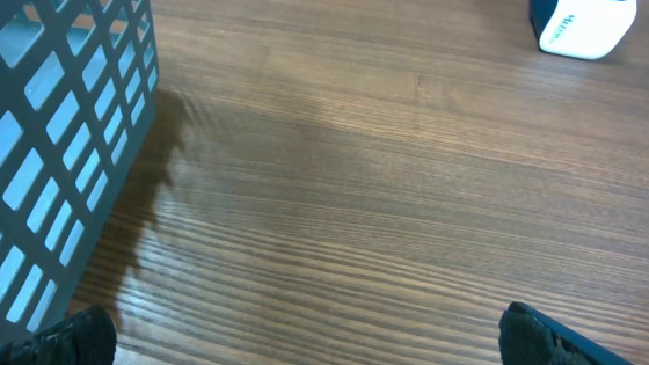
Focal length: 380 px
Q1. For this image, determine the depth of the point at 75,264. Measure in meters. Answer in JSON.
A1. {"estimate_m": 0.223}

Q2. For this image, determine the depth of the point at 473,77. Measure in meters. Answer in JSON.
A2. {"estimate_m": 0.428}

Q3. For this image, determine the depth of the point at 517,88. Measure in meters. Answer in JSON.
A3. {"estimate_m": 0.426}

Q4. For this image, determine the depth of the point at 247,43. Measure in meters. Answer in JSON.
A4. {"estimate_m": 0.409}

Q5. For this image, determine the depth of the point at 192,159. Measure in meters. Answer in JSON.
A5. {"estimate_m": 0.314}

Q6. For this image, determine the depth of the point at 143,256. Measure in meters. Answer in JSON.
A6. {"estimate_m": 0.261}

